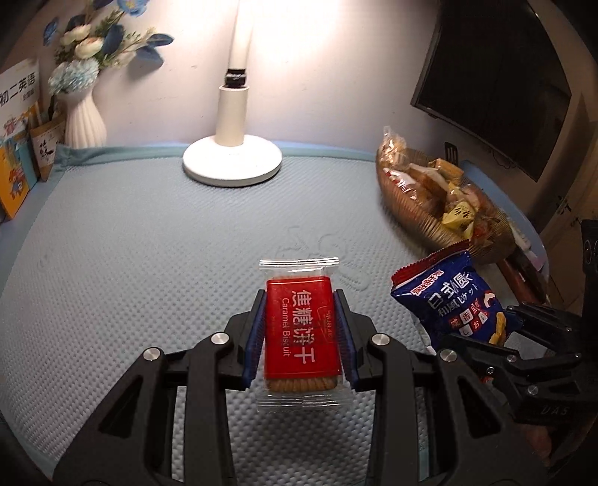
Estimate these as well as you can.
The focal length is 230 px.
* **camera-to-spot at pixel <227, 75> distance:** 10 inches
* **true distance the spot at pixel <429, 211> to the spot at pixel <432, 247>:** 2 inches
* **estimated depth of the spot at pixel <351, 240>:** 11 inches
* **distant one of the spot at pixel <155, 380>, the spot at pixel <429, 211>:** the spot at pixel <429, 211>
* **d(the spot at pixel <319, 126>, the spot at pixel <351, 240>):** 11 inches
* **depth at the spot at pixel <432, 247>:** 10 inches
